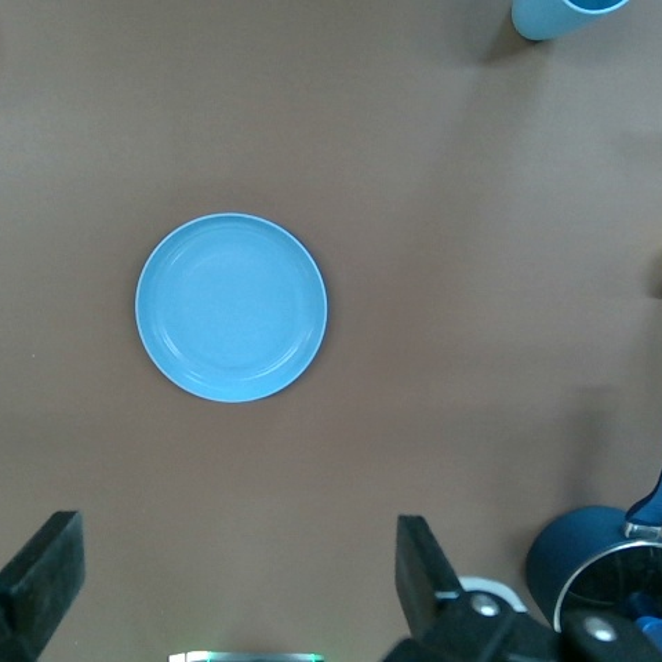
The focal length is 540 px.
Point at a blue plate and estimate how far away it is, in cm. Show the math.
Location: (229, 290)
Opposite edges: (135, 307), (326, 307)
Apparent size = 326 - 135 = 191 px
True size ≈ 19.9 cm
Depth = focal length × true size / apparent size = 540 × 19.9 / 191 = 56.3 cm
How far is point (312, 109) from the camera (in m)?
0.533
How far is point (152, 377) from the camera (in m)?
0.591
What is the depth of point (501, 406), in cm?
59.4
